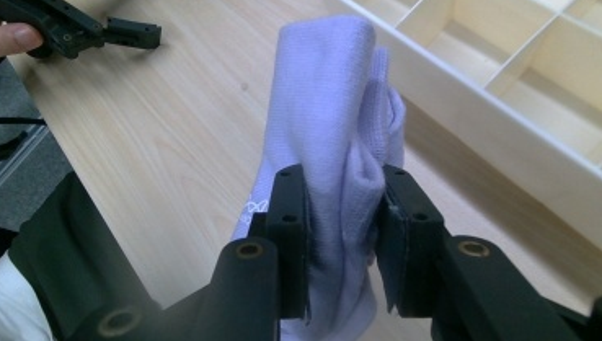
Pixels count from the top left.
- nearer item, the spot at pixel (x=57, y=325) vs the spot at pixel (x=353, y=22): The spot at pixel (x=353, y=22).
- camera depth of the folded lilac cloth at (x=338, y=124): 9cm.
- distance the folded lilac cloth at (x=338, y=124) to the spot at pixel (x=353, y=22): 3cm.
- the spot at pixel (x=568, y=279) observed depth: 18cm.
- est. distance the spot at pixel (x=317, y=235) to the spot at pixel (x=10, y=340): 40cm.
- depth order the spot at pixel (x=317, y=235) vs the spot at pixel (x=119, y=80) - farther: The spot at pixel (x=119, y=80).
- direct distance the spot at pixel (x=8, y=190)–the spot at pixel (x=568, y=279): 173cm.
